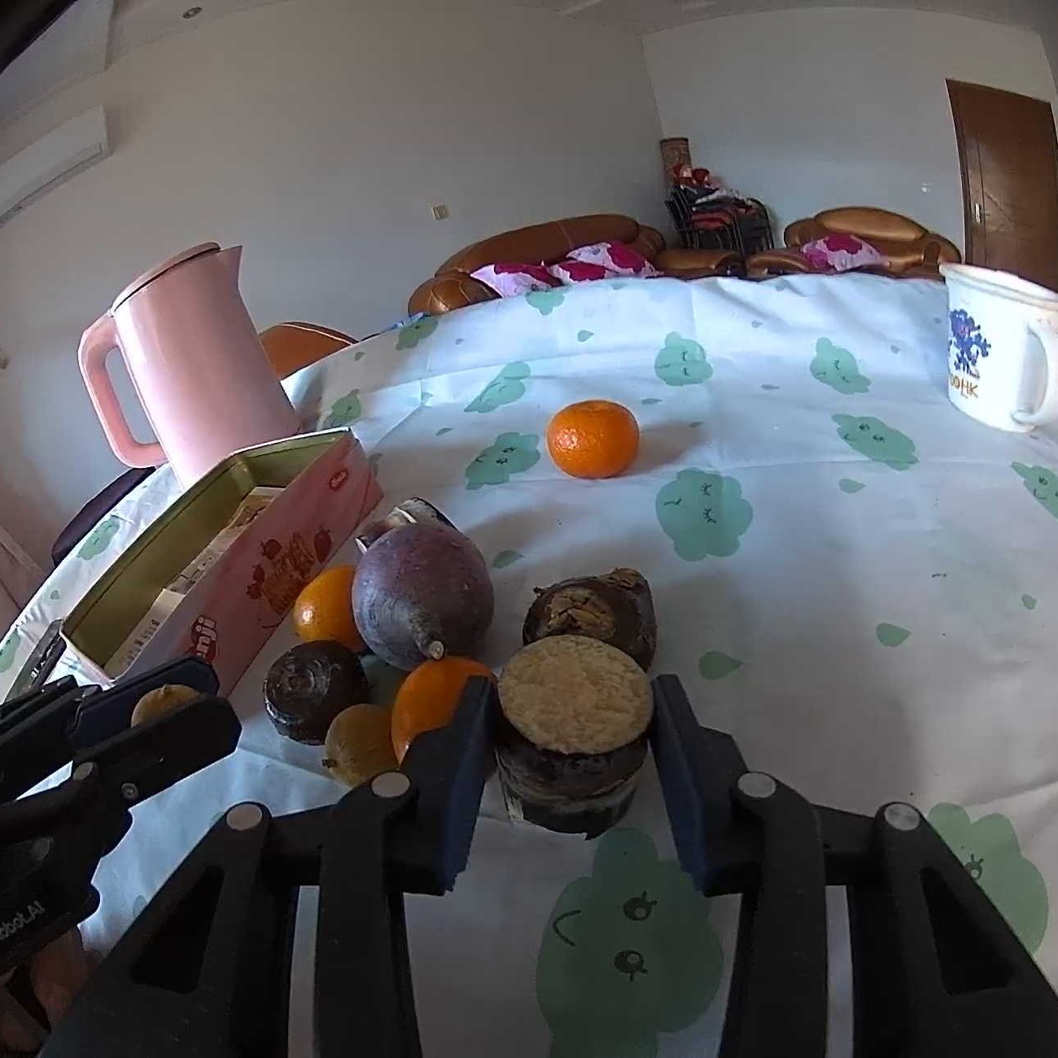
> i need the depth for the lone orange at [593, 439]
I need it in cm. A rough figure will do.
approx. 24 centimeters
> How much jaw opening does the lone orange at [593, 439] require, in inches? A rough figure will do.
approx. 2 inches
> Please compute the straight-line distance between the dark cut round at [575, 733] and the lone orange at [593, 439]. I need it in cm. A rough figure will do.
approx. 17 centimeters
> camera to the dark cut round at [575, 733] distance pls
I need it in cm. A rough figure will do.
approx. 10 centimeters
